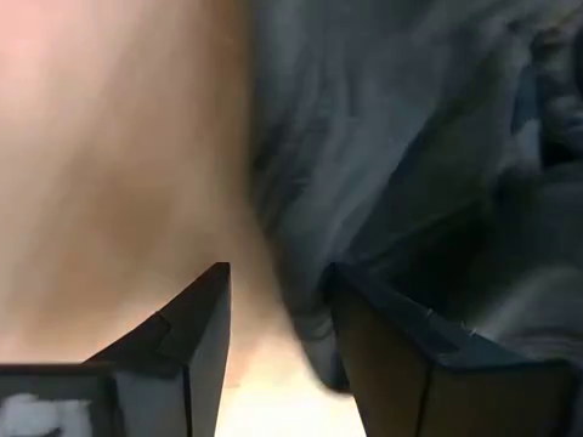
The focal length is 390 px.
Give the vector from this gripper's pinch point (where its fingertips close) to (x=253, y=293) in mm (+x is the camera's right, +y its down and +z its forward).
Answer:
(-11, 4, 8)

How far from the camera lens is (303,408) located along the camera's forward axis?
13.6 centimetres

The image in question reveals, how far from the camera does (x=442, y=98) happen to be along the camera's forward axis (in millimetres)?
128

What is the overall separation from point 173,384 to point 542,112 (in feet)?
0.47

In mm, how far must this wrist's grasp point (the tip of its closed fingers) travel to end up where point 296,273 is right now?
5

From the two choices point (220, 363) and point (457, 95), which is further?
point (457, 95)

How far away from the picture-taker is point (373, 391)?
83 mm

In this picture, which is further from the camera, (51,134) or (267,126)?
(267,126)

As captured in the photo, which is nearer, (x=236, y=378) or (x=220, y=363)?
(x=220, y=363)

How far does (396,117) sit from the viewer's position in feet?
0.40

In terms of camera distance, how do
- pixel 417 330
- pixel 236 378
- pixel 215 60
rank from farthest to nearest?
pixel 236 378 > pixel 215 60 > pixel 417 330

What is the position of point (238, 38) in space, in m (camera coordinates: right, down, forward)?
(-0.014, -0.047, 0.101)

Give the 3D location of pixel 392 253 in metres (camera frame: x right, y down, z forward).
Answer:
(0.030, 0.010, 0.123)

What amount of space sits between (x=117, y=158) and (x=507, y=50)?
0.12 m

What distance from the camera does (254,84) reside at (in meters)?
0.10

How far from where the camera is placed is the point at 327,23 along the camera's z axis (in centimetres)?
10.7

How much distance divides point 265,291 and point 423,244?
50mm

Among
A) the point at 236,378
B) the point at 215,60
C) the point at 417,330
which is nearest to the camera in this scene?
the point at 417,330

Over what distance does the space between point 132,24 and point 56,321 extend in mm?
74

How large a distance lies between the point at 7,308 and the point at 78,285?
0.053ft

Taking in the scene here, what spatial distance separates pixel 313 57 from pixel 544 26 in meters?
0.08

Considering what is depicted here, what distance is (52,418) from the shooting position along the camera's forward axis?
0.03m

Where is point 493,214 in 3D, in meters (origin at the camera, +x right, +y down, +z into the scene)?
(0.062, -0.001, 0.130)

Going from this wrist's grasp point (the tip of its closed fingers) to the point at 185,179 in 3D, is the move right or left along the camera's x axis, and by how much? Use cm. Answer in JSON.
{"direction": "left", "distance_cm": 2.7}

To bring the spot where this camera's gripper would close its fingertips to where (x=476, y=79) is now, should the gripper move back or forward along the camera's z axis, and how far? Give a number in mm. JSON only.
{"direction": "forward", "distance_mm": 20}

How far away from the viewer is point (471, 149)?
129 mm

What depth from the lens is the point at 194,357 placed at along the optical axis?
0.193 ft
